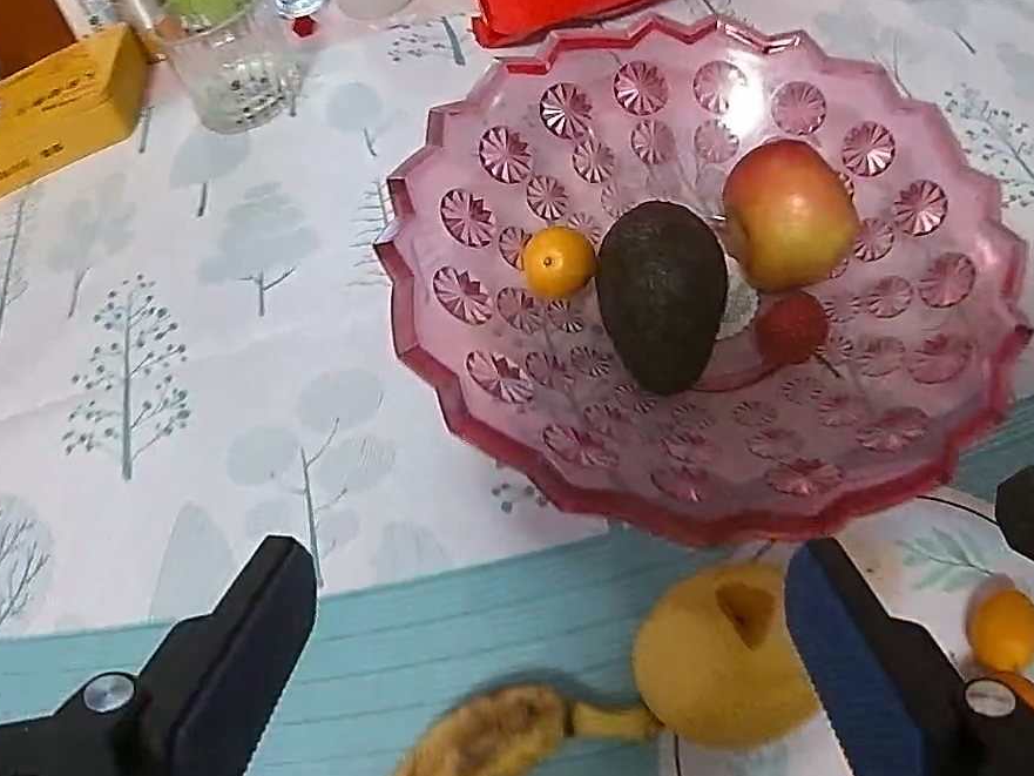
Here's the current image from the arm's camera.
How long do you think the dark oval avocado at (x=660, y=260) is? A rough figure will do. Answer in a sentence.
End to end, the dark oval avocado at (x=660, y=260) spans about 3 inches.
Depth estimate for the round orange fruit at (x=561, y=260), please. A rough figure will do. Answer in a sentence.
The distance from the camera to the round orange fruit at (x=561, y=260) comes out to 12 inches.
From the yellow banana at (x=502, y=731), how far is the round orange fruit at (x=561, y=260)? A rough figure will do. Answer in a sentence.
Between the yellow banana at (x=502, y=731) and the round orange fruit at (x=561, y=260), the distance is 7 inches.
